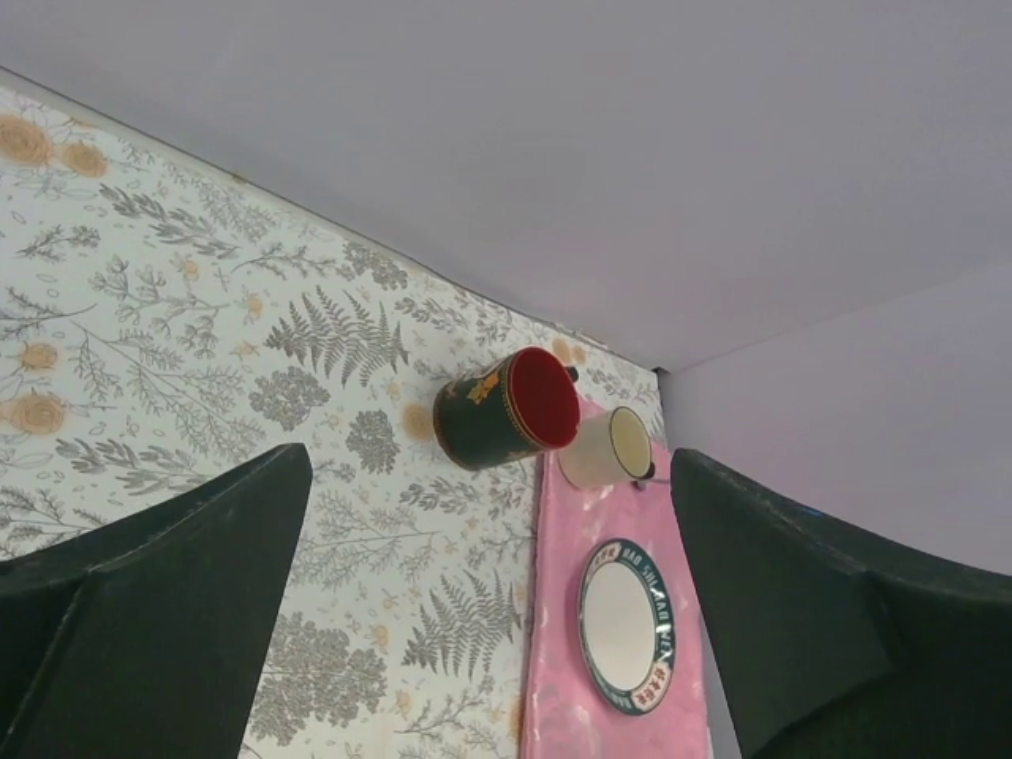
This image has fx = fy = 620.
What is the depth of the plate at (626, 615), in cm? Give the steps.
Physical span: about 19.9 cm
Edge pixels: (626, 539), (626, 713)
Span in pixels = 713 - 539 = 174 px
Distance = focal length * physical span / span in pixels = 620 * 19.9 / 174 = 70.9 cm
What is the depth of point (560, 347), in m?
0.854
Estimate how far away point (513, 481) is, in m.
0.703
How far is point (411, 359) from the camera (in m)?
0.647
